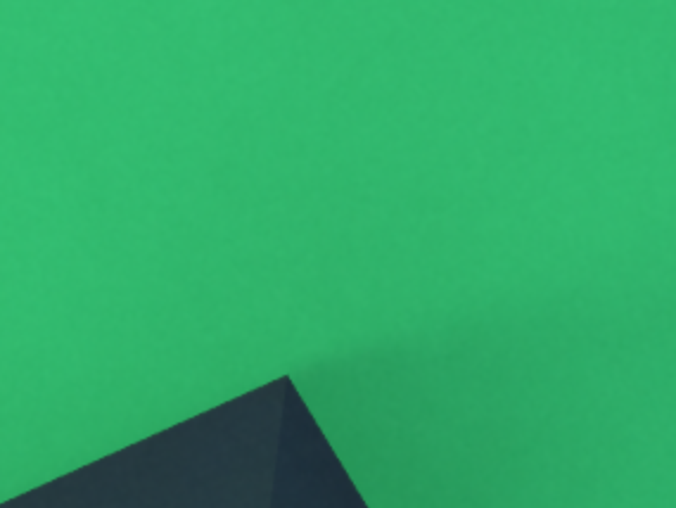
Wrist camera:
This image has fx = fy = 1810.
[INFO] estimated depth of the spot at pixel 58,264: 14.5 cm
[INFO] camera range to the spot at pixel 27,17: 13.7 cm
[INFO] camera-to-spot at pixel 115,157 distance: 14.1 cm
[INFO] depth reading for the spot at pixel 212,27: 13.7 cm
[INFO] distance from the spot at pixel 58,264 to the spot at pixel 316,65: 2.7 cm
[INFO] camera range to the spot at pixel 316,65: 13.8 cm
